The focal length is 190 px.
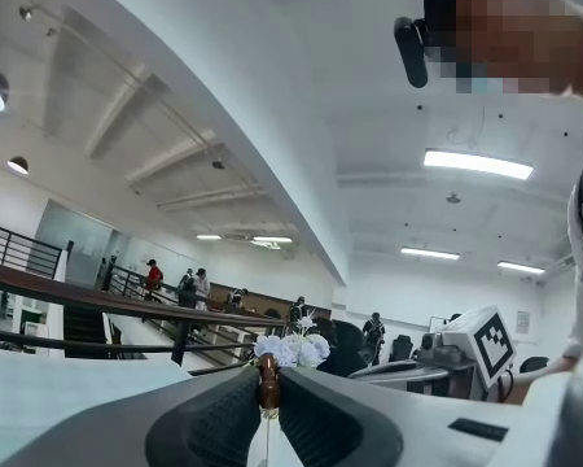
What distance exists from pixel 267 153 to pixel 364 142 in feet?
6.268

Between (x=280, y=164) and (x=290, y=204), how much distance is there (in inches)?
18.15

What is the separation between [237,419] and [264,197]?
14.438 feet

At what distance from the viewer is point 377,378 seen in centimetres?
16.0

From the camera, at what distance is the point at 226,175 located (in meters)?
4.003

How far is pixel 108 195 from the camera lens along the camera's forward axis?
406.9cm

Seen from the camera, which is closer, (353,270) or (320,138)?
(320,138)

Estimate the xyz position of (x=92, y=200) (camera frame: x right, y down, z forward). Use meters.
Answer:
(-5.072, -1.135, 3.689)

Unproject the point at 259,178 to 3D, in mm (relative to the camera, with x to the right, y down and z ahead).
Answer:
(-285, -513, 1801)

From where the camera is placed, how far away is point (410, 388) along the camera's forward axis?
140mm

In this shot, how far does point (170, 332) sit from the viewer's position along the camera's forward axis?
274.4 centimetres

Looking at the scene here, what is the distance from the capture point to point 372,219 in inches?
171.59

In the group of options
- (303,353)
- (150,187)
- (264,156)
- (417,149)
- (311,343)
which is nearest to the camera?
(303,353)

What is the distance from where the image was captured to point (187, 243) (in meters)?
5.786

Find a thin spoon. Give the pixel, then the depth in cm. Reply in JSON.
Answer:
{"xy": [270, 388], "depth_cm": 8.3}

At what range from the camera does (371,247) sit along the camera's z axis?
5308 millimetres

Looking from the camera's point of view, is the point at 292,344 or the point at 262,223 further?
the point at 262,223

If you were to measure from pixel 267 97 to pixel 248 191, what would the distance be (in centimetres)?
282.0
